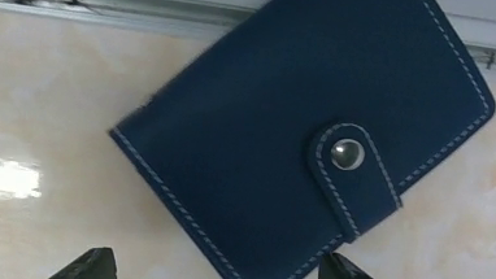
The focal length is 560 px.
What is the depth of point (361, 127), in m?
0.174
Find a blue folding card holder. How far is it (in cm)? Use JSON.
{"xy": [281, 144], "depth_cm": 17.4}
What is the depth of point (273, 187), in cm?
17.6
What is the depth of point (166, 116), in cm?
16.9
